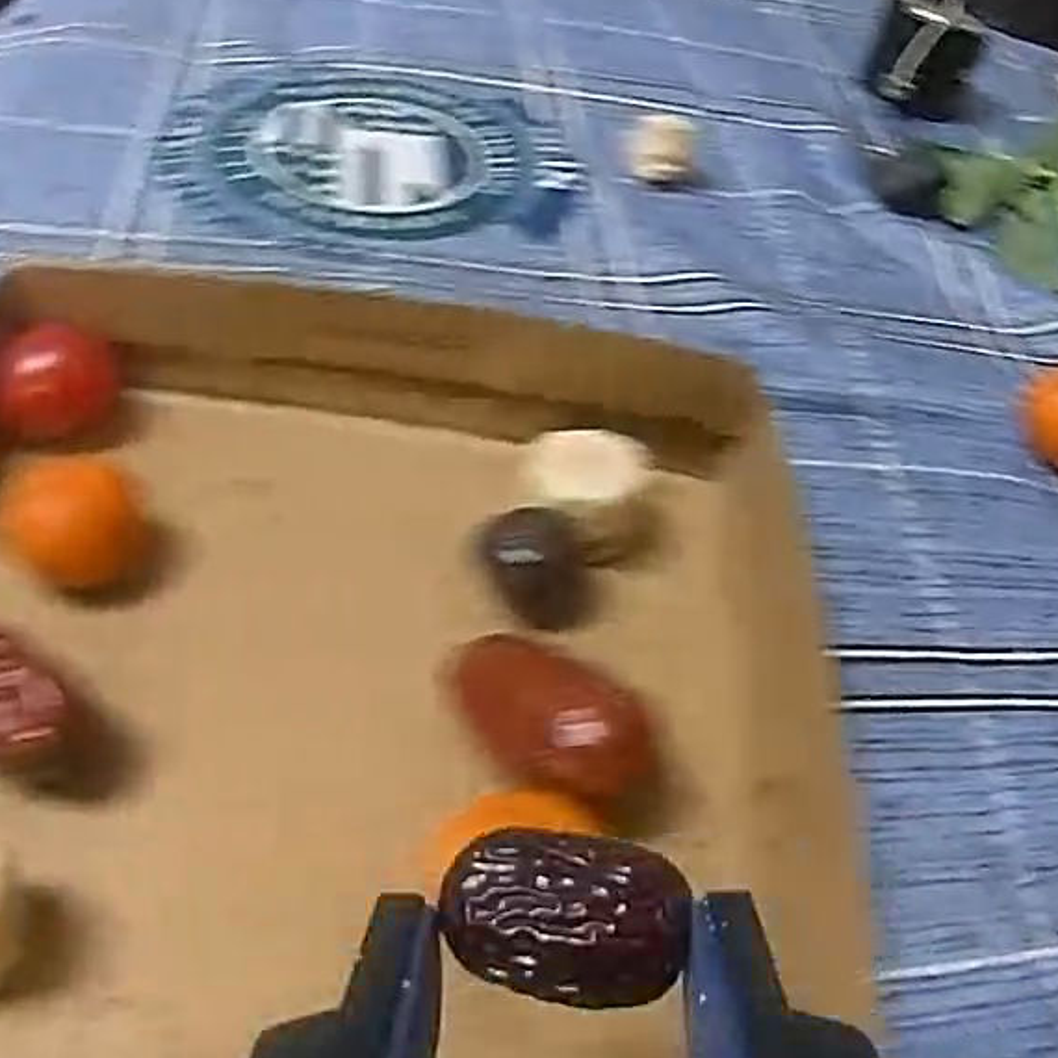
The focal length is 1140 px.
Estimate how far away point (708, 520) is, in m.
0.299
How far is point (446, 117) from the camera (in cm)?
40.7
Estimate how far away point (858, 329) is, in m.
0.374
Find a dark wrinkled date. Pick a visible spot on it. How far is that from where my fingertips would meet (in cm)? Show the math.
Where the fingertips would meet: at (552, 927), depth ≈ 13.1 cm
Dark wrinkled date: at (578, 923), depth ≈ 11.4 cm
Ahead = object depth − fingertip depth = 11.4 − 13.1 = -1.7 cm
Right of the fingertips ≈ 0.3 cm
Down from the fingertips ≈ -0.5 cm
Distance = √(ahead² + right² + down²) = √((-1.7)² + 0.3² + (-0.5)²) = 1.8 cm
